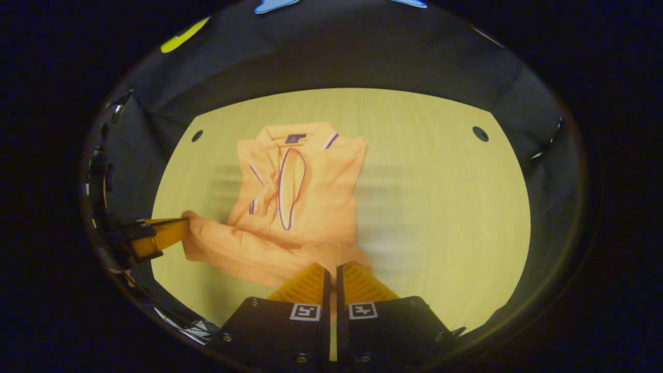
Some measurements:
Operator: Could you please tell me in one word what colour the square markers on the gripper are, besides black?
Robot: White
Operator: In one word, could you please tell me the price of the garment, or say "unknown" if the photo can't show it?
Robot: Unknown
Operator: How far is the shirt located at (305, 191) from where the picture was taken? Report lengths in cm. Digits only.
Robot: 26.3
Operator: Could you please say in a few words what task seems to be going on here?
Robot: Folding a shirt
